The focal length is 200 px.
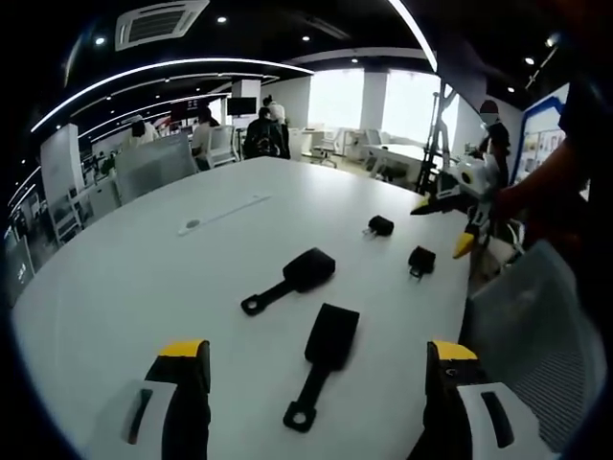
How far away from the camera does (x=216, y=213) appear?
0.49m

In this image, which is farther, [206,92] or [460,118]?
[206,92]

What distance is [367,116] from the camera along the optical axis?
3811mm

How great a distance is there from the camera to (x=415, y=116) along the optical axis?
10.636ft

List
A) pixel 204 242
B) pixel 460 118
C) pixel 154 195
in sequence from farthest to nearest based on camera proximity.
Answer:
pixel 460 118, pixel 154 195, pixel 204 242

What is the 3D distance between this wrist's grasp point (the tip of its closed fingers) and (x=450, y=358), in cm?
7.6

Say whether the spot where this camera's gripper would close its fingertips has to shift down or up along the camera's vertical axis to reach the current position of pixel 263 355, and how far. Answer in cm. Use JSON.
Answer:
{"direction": "down", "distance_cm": 7.3}

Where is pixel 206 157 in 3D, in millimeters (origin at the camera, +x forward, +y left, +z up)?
(2107, 1377, 1084)

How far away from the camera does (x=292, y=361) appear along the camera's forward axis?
205 mm

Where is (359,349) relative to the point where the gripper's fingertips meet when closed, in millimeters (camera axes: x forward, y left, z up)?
(105, -50, -70)

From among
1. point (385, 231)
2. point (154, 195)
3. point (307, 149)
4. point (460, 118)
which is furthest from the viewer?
point (307, 149)

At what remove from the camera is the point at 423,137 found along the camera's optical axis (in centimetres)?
335.1

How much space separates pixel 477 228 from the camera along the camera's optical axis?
0.863 feet

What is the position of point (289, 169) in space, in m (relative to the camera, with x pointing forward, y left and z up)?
(0.835, 0.115, 0.326)

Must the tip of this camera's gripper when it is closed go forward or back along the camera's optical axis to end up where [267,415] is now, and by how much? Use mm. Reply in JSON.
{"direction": "forward", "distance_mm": 33}

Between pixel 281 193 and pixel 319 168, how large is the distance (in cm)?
34.6

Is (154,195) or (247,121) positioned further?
(247,121)

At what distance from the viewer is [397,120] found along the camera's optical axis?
3.51m

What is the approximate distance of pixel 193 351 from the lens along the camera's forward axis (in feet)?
0.24

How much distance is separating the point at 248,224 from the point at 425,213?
1.264 ft

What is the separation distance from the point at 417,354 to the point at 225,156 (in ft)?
9.52

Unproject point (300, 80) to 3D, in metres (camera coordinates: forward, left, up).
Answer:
(4.159, 0.432, 4.450)

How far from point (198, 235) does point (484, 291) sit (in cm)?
58.4

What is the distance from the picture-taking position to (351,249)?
384 mm

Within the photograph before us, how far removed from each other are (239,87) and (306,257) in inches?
236.70

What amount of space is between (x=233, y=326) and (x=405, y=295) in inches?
10.20

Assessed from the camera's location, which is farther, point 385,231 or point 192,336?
point 385,231
